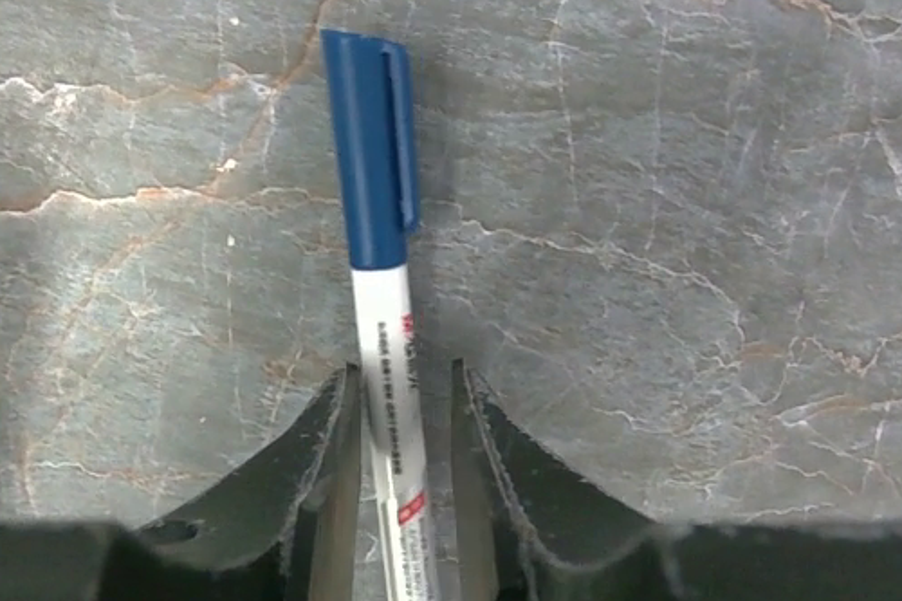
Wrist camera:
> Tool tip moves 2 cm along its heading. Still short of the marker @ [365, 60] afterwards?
yes
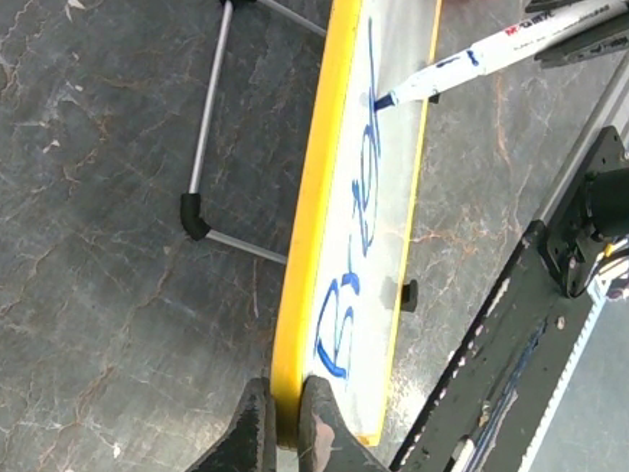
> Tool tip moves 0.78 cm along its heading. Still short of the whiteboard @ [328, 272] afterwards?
yes
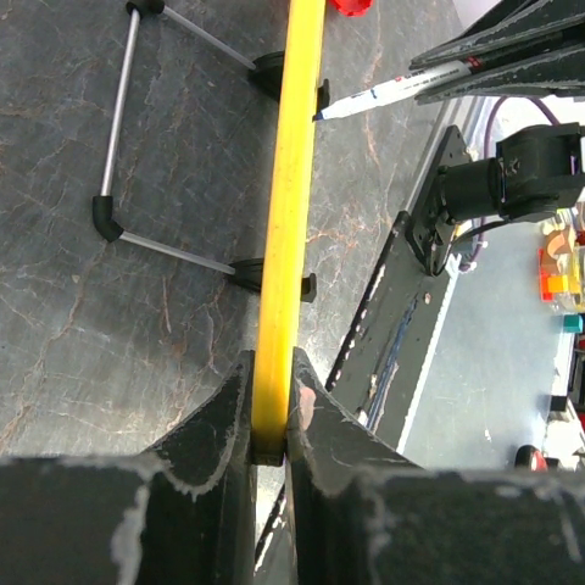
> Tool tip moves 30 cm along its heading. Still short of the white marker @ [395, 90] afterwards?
no
